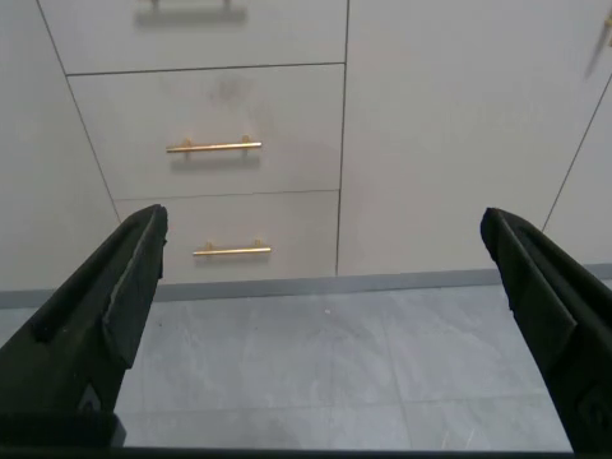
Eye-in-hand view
[INFO] the drawer at pixel column 274, row 103 size along longest axis: 42.2 cm
